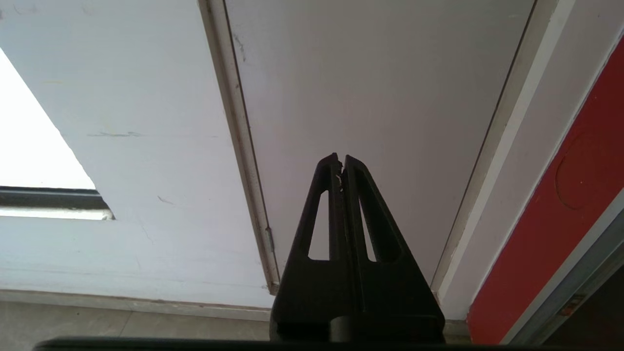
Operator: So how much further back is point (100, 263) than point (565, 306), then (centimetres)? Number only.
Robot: 40.4
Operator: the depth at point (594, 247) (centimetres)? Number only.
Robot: 51.8
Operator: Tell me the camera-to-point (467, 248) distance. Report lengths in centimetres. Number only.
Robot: 81.9
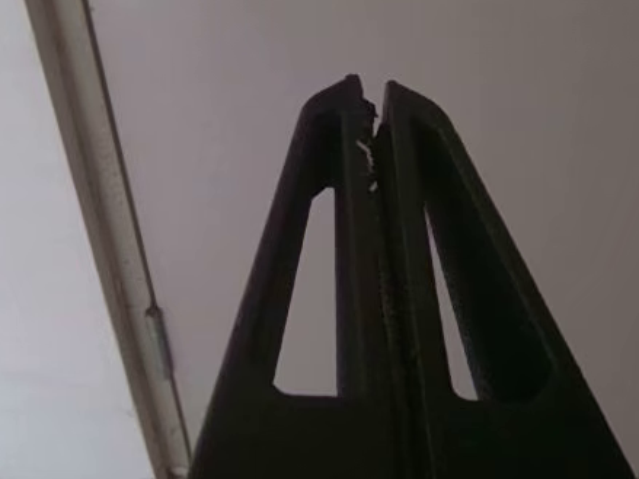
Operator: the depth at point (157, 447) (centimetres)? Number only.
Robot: 103.7
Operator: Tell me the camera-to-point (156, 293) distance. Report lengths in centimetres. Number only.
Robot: 88.6
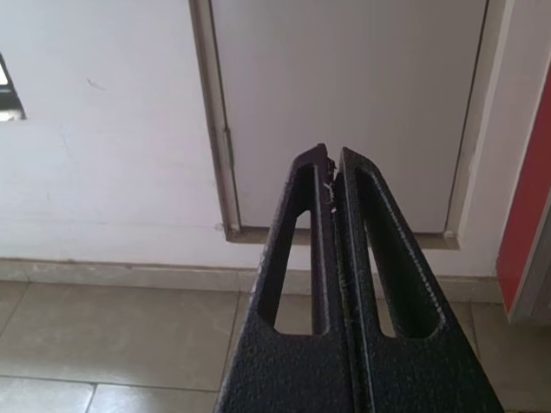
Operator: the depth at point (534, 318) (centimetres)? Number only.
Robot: 118.8
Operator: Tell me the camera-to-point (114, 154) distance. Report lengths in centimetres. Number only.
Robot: 123.6
